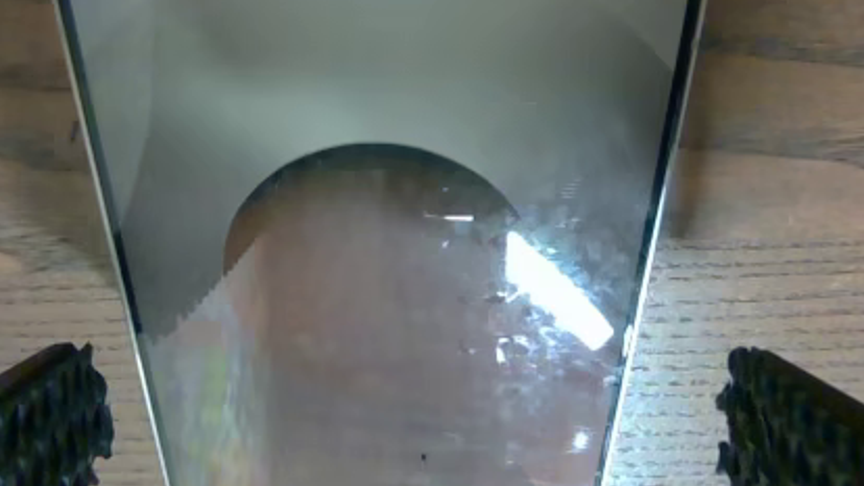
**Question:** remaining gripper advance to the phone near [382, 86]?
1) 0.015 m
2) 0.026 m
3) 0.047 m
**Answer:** 1

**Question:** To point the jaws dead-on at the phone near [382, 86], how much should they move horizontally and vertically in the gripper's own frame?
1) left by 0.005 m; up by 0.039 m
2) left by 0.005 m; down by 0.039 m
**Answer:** 1

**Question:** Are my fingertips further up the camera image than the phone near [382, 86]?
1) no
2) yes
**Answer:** 1

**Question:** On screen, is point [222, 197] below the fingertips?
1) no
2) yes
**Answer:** 1

